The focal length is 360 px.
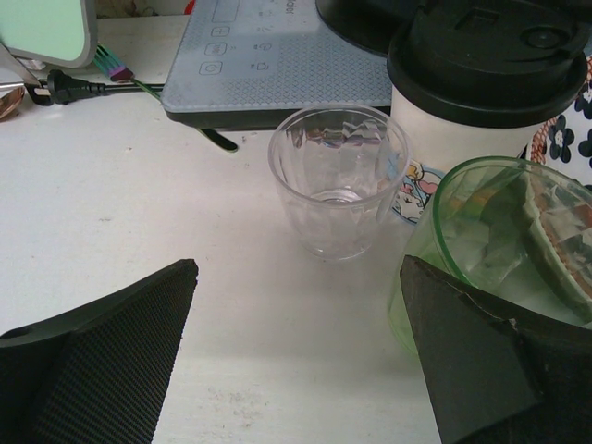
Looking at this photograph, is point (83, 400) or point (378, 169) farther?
point (378, 169)

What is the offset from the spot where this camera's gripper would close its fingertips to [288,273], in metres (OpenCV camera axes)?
(-0.001, 0.014, 0.087)

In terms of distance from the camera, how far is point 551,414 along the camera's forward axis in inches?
2.51

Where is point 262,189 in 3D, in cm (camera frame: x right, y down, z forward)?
(-2.7, -2.6, 27.4)

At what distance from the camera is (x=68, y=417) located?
7.1 cm

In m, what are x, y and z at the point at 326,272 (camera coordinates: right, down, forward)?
(0.018, 0.031, 0.234)

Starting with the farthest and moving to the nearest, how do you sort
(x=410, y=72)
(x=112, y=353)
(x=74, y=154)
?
(x=74, y=154)
(x=410, y=72)
(x=112, y=353)

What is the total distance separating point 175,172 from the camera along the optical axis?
0.289 m

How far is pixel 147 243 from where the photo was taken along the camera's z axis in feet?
0.834

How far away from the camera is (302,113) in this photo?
0.681 ft

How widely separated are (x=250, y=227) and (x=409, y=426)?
0.506ft

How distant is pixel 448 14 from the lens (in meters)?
0.168

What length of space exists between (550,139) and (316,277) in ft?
0.520

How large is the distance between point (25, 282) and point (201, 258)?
0.121 meters

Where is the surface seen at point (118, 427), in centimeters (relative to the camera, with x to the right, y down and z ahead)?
(-4.5, 5.1, 8.9)

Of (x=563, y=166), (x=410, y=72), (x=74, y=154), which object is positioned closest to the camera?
(x=410, y=72)

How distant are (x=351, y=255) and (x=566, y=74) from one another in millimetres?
144

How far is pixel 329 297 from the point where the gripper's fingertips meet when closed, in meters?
0.085

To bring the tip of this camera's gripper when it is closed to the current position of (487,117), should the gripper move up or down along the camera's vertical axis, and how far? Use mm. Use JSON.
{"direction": "up", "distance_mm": 64}

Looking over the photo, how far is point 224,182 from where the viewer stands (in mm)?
280

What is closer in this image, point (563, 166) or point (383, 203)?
point (383, 203)

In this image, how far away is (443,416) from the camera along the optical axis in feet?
0.351

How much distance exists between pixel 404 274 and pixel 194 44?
263mm

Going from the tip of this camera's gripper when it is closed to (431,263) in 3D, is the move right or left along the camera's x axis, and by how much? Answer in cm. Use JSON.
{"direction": "right", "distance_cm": 5.8}

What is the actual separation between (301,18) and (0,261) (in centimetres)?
30.0

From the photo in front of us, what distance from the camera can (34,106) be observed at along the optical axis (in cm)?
34.6

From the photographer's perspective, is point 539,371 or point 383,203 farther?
point 383,203
